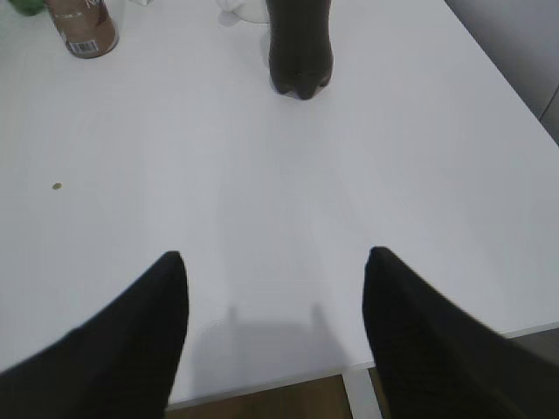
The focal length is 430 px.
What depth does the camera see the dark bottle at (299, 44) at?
342 mm
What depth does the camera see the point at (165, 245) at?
314 mm
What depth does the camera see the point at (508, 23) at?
412 mm
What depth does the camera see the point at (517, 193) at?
315 mm
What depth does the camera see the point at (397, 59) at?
409 mm
